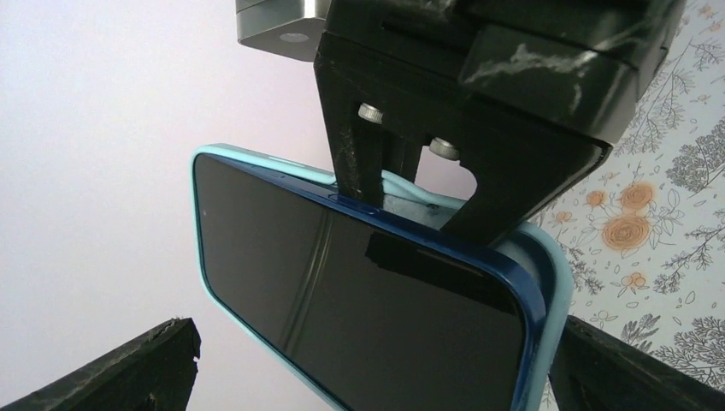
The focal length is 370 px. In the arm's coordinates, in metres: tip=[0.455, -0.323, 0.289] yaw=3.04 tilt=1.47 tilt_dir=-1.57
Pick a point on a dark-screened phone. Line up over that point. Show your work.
Dark-screened phone: pixel (342, 292)
Going straight down, the gripper lands at: (397, 355)
Offset right in the picture ~ -0.006 m
Offset up in the picture ~ 0.015 m
Picture right, in the arm's axes = (cos(yaw), sin(yaw)) = (cos(3.04), sin(3.04)) = (-0.995, 0.101)
Picture up, in the arm's axes = (-sin(yaw), cos(yaw)) = (-0.101, -0.995)
Move = offset right * picture right + offset up * picture up = -0.006 * (-0.995, 0.101) + 0.015 * (-0.101, -0.995) = (0.004, -0.016) m
Goal = tip + move = (0.455, -0.323) + (0.004, -0.016) = (0.459, -0.339) m
Length of the move = sqrt(0.004**2 + (-0.016)**2) = 0.016 m
Lined up already (within 0.02 m)? 0.016 < 0.02, so yes
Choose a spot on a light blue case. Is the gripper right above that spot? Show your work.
Light blue case: pixel (557, 274)
Going straight down, the gripper lands at: (397, 355)
Offset right in the picture ~ 0.045 m
Offset up in the picture ~ 0.000 m
Picture right, in the arm's axes = (cos(yaw), sin(yaw)) = (cos(3.04), sin(3.04)) = (-0.995, 0.101)
Picture up, in the arm's axes = (-sin(yaw), cos(yaw)) = (-0.101, -0.995)
Move = offset right * picture right + offset up * picture up = 0.045 * (-0.995, 0.101) + 0.000 * (-0.101, -0.995) = (-0.045, 0.005) m
Goal = tip + move = (0.455, -0.323) + (-0.045, 0.005) = (0.410, -0.318) m
Length of the move = sqrt((-0.045)**2 + 0.005**2) = 0.045 m
Lined up (within 0.02 m)? 0.045 >= 0.02, so no
